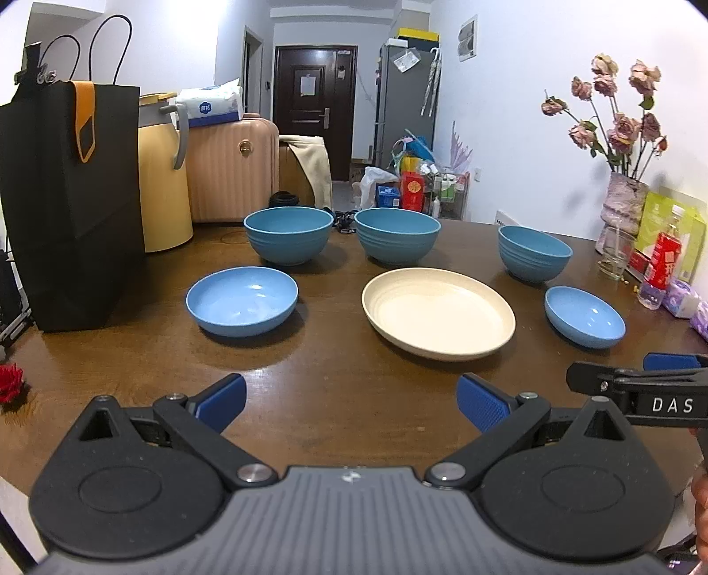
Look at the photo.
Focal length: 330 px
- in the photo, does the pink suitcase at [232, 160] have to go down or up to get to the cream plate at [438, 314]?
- Down
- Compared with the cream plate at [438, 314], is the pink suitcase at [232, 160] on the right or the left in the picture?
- Left
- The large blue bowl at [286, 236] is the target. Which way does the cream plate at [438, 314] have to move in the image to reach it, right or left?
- Left
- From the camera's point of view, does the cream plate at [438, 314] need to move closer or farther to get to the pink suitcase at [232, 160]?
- Farther
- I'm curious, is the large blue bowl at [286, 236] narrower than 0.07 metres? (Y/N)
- N
